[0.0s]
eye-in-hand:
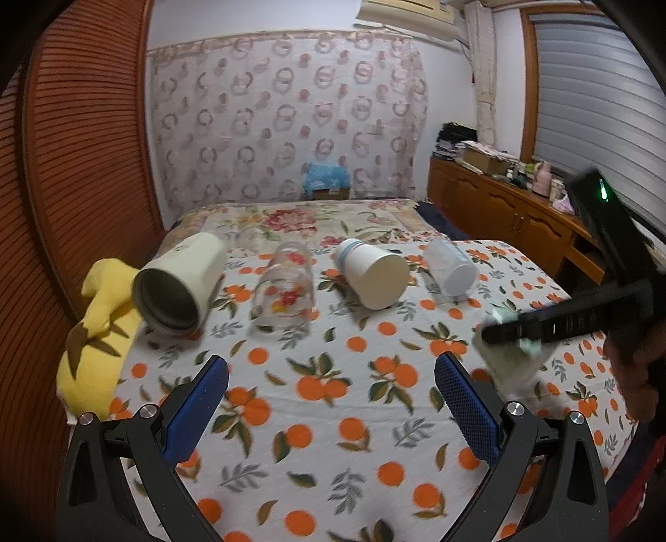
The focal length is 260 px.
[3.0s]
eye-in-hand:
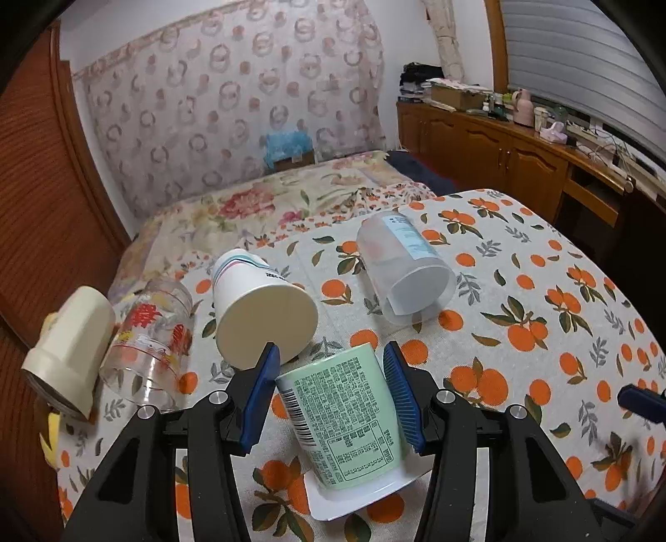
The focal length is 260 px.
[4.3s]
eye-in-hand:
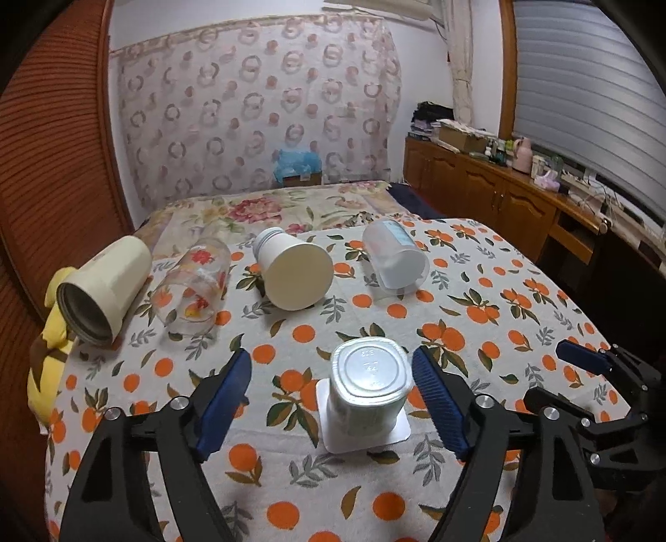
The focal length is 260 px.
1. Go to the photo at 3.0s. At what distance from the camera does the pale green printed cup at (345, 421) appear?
Depth: 0.3 ft.
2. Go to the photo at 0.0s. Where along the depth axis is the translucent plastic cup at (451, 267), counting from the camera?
The camera is 1.0 ft from the translucent plastic cup at (451, 267).
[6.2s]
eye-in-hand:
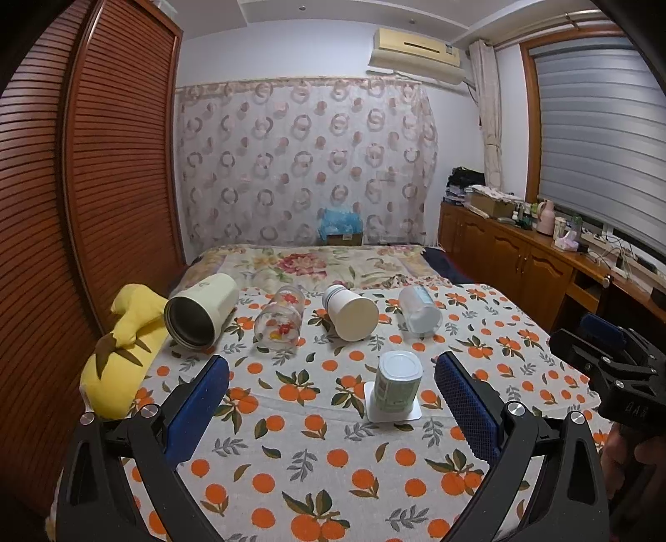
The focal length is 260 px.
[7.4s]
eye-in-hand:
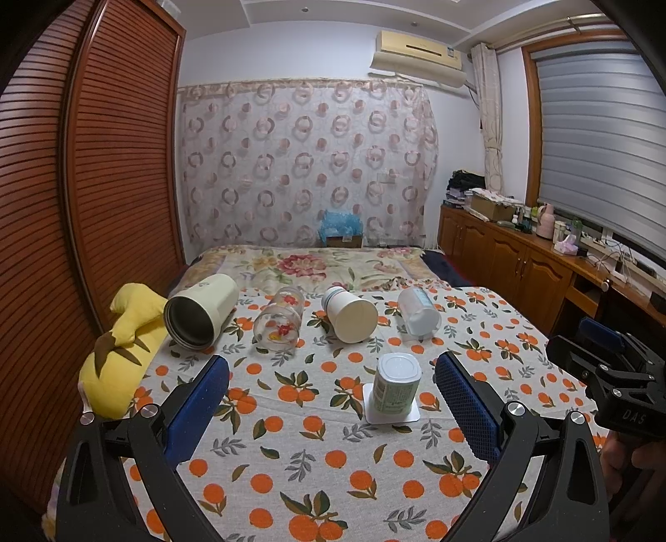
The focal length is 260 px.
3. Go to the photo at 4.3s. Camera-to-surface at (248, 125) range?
The camera is 5.4 ft from the surface at (248, 125).
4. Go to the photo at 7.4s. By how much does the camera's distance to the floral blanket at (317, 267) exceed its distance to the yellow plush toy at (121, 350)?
Just about 3.1 ft.
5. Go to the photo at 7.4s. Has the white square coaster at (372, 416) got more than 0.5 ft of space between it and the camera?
Yes
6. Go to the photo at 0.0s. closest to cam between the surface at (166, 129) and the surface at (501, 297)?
It's the surface at (501, 297).
